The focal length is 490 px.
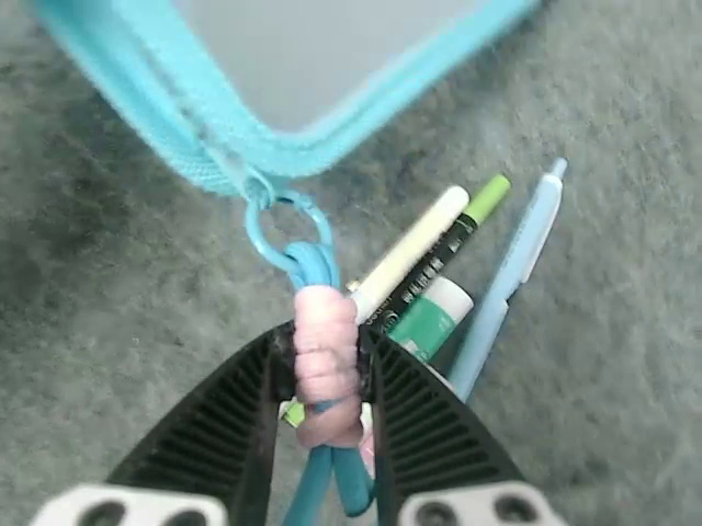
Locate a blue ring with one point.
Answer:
[287, 225]

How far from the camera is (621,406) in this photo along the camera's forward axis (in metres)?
0.233

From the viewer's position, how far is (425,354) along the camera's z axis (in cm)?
20.0

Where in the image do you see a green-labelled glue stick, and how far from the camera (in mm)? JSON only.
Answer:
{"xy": [428, 318], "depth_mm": 202}

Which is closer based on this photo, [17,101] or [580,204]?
[17,101]

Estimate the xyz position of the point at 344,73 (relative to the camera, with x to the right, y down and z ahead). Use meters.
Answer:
(-0.007, -0.083, 0.216)

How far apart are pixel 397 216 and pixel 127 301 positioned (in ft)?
0.384

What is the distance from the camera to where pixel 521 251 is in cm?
22.4

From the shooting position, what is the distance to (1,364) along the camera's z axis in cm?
19.0

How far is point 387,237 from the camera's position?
0.218m

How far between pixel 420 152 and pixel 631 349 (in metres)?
0.137

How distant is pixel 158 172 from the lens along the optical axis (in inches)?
7.97

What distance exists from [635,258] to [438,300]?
0.107 metres

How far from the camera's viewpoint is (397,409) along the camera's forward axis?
99 millimetres

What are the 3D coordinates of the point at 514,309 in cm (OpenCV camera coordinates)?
(7.0, 2.1, 22.7)

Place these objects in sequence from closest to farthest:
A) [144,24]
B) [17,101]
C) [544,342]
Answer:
[144,24] → [17,101] → [544,342]

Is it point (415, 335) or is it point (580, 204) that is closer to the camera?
point (415, 335)

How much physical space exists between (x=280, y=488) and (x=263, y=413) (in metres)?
0.124

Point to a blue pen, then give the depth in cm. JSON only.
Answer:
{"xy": [516, 264], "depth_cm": 22.3}

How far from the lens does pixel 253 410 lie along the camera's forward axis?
0.324ft
